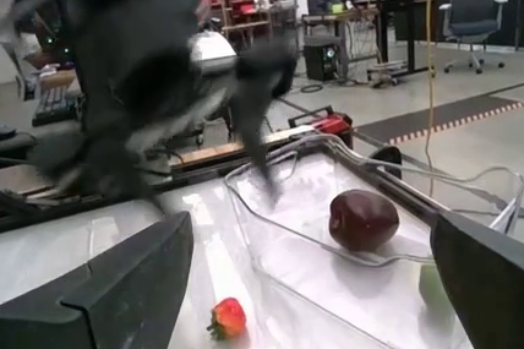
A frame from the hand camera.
Prompt: I need the width of the dark red apple. Use meters.
Response: 0.071 meters

Prompt: Camera-wise, the dark red apple or the strawberry, which is closer?
Response: the strawberry

